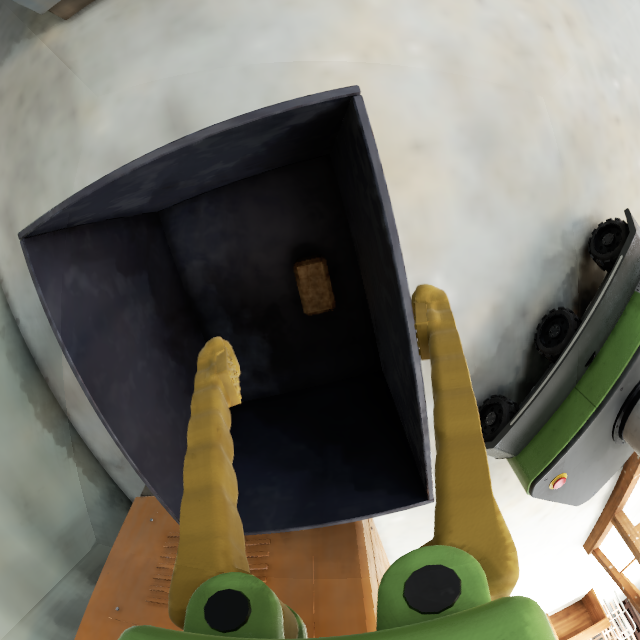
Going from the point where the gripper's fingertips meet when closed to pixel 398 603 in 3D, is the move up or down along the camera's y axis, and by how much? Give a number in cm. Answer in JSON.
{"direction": "down", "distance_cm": 3.8}

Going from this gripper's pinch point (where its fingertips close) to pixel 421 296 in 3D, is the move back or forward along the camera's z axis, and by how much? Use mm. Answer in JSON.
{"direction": "back", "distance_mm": 22}

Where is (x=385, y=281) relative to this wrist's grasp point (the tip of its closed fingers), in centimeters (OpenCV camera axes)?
(6.2, -4.4, 14.0)

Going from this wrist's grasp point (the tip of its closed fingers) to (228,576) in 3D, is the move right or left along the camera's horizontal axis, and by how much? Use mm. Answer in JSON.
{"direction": "left", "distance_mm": 19}

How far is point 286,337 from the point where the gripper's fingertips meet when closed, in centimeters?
45.8

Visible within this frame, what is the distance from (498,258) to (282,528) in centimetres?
60.2

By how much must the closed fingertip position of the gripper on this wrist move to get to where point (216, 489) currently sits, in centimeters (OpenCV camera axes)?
(-2.8, 3.8, -9.8)

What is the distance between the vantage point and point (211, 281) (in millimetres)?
583

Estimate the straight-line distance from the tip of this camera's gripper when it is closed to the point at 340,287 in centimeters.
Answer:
42.6

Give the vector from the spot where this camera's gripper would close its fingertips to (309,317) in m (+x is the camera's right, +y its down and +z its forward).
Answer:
(-0.021, -0.011, 0.439)

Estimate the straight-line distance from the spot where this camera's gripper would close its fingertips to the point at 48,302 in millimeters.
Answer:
285

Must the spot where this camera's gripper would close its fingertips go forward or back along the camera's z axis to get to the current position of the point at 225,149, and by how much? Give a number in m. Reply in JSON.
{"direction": "forward", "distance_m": 0.092}

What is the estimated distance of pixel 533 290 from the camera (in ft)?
1.99

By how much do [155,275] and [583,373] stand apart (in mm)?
821

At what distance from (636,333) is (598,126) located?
0.47 meters

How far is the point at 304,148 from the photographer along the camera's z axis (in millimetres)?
390

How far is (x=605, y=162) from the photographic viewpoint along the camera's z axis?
1.626 ft

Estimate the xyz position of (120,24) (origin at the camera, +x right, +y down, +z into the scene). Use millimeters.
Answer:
(-404, -599, 385)

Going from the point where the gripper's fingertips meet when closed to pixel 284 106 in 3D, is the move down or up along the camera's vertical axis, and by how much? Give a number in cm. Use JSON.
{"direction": "up", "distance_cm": 15.8}

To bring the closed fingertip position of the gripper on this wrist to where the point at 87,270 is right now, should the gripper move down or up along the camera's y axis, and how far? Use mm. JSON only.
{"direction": "up", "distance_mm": 65}
